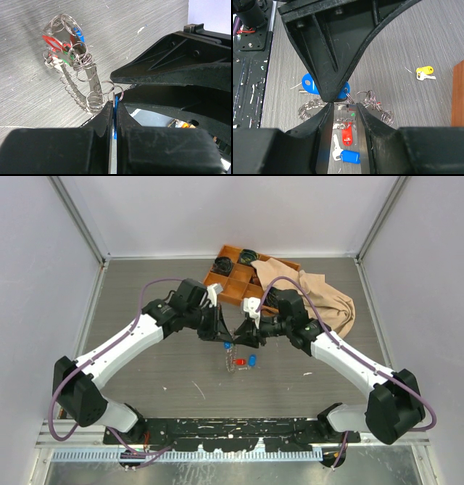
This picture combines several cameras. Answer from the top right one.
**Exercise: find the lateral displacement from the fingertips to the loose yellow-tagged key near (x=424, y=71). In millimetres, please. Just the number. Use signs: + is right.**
+210

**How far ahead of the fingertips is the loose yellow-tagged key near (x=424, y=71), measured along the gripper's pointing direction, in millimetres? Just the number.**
193

